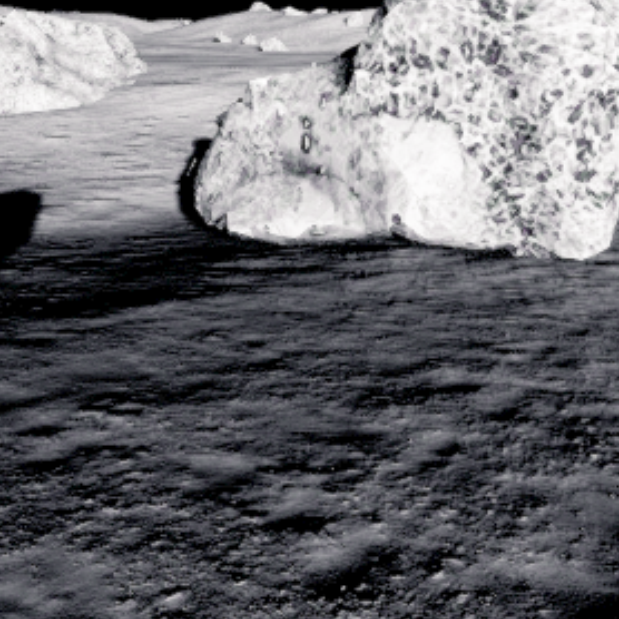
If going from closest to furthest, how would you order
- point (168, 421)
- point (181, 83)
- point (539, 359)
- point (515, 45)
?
point (168, 421) < point (539, 359) < point (515, 45) < point (181, 83)

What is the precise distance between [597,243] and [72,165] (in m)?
32.5

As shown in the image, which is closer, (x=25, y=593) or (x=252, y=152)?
(x=25, y=593)

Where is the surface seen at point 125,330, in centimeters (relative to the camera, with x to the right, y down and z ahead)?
(-343, 34, 1421)

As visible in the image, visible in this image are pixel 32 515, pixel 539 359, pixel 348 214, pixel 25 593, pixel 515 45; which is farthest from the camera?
pixel 348 214

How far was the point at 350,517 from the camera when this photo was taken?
758 cm

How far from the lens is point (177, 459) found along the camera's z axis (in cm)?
894

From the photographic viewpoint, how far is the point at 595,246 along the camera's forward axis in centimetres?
1744

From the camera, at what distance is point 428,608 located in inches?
245

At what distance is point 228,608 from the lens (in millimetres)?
6354

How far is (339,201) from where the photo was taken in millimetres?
19369

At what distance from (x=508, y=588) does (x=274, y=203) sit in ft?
50.7

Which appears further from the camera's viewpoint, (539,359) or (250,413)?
(539,359)

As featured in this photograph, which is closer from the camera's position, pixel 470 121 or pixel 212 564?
pixel 212 564

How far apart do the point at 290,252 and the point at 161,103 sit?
125 feet

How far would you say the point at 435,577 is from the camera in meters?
6.59

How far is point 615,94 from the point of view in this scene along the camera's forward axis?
16091 millimetres

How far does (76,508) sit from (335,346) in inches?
227

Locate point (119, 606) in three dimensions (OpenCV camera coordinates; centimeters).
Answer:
(-156, 247, 645)

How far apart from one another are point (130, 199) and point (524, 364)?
27629mm

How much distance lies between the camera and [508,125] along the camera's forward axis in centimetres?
1677

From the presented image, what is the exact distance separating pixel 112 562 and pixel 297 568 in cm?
171

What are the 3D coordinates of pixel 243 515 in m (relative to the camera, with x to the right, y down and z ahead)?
(-0.64, 2.10, 7.71)
